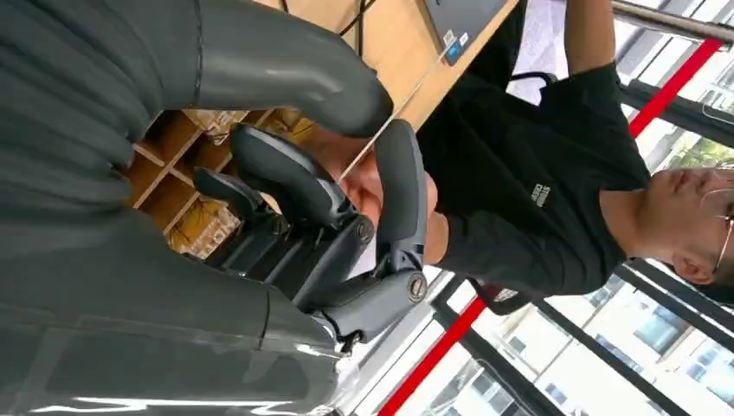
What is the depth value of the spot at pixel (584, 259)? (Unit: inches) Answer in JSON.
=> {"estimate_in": 21.4}
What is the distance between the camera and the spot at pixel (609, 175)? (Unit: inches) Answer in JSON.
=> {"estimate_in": 22.7}
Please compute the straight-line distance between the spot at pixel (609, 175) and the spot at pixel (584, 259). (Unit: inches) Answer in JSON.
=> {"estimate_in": 5.6}
